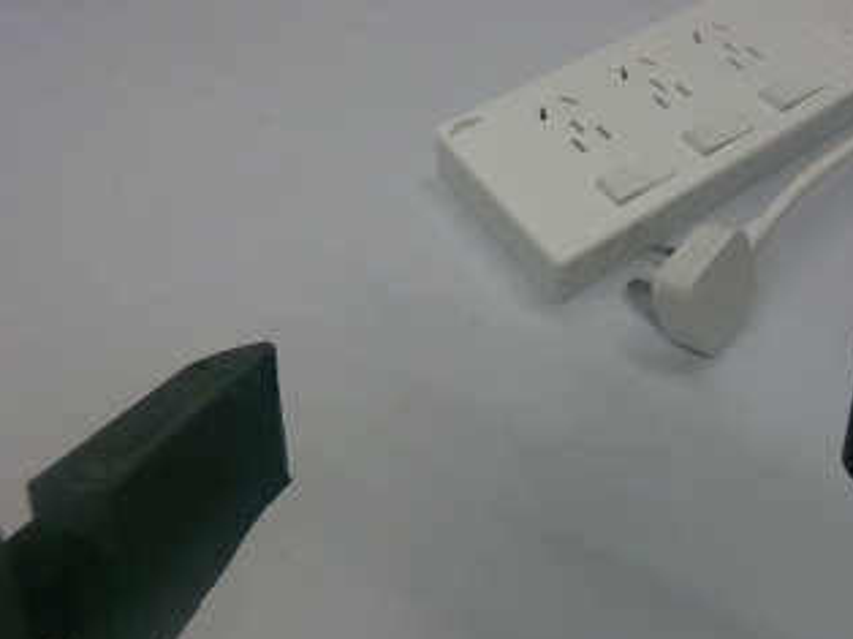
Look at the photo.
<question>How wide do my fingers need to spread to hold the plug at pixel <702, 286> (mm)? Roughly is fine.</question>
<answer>roughly 40 mm</answer>
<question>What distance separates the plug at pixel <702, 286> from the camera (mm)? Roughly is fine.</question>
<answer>roughly 190 mm</answer>
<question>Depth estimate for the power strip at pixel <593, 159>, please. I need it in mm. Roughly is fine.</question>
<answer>roughly 231 mm</answer>
